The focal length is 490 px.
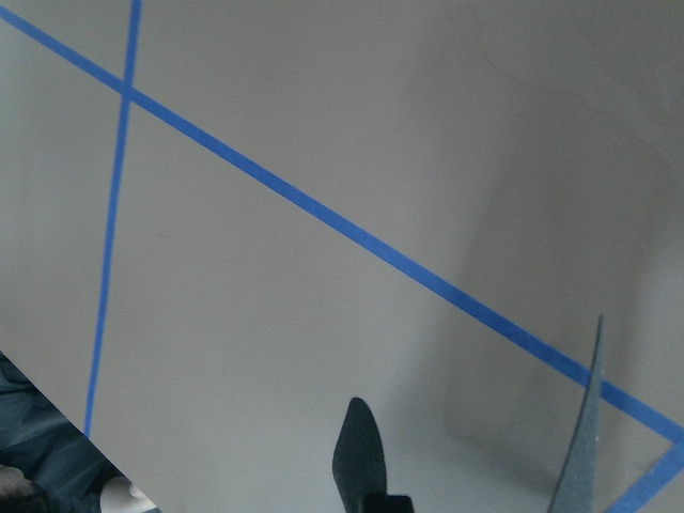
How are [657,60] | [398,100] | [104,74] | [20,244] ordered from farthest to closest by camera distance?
[20,244]
[104,74]
[398,100]
[657,60]

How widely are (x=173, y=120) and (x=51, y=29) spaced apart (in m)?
0.143

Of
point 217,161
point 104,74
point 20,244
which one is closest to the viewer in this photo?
point 217,161

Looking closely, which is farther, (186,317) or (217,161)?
(186,317)

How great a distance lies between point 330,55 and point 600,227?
0.536ft

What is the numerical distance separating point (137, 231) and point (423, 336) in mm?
250

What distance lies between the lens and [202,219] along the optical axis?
35.8cm

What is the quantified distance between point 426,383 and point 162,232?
0.755ft

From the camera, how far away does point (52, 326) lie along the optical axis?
0.526 metres

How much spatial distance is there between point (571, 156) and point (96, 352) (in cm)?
46.4

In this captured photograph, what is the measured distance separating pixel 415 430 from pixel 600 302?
142 mm

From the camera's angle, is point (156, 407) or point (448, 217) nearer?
point (448, 217)

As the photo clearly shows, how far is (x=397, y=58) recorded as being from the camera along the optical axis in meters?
0.252

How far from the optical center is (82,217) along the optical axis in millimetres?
435

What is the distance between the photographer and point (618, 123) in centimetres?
21.1

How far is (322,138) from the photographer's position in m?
0.288

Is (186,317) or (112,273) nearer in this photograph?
(186,317)

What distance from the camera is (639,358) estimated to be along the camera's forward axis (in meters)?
0.235

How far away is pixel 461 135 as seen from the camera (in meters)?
0.247

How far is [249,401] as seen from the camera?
39.1 cm

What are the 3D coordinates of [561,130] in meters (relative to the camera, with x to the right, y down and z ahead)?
(0.099, -0.056, 0.223)

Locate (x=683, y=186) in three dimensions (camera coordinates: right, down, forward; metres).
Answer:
(0.143, -0.029, 0.206)

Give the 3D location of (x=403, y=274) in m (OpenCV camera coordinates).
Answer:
(0.035, 0.011, 0.284)
